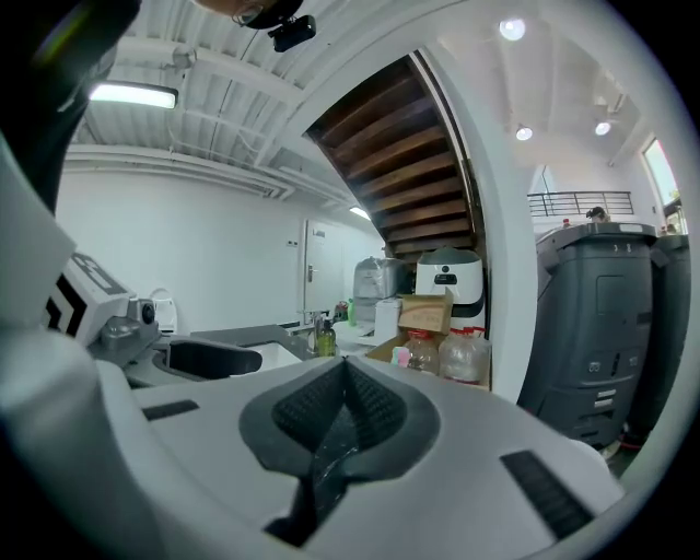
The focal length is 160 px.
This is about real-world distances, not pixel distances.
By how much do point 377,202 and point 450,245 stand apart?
1.177 metres

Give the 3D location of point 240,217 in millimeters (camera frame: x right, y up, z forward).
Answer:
(-1695, 915, 2192)

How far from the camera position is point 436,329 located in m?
0.907

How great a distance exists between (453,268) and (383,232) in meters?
1.519

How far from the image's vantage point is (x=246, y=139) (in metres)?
1.546

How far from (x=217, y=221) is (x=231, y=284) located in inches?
37.58

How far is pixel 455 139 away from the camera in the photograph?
4.331ft

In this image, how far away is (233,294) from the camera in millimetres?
2118

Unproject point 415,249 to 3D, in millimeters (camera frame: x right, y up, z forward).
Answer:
(1021, 411, 2451)

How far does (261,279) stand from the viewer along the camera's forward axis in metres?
2.459

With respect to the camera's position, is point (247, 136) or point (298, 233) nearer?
point (247, 136)

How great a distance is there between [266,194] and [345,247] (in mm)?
2031

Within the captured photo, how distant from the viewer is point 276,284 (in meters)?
2.636

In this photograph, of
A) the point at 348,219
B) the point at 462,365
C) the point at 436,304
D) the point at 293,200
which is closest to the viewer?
the point at 462,365

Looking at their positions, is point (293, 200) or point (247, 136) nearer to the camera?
point (247, 136)

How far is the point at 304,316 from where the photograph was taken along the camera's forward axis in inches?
118.34

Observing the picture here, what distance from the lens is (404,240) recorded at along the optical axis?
95.70 inches

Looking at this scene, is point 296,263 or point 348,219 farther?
point 348,219

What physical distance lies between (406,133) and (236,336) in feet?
6.947

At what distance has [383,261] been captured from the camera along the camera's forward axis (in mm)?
1702

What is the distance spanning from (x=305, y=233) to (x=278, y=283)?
1.093 m

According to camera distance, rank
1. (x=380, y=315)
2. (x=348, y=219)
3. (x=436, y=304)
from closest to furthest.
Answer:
(x=436, y=304) < (x=380, y=315) < (x=348, y=219)

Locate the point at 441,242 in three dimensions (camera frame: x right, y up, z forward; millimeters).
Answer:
(1319, 489, 2166)
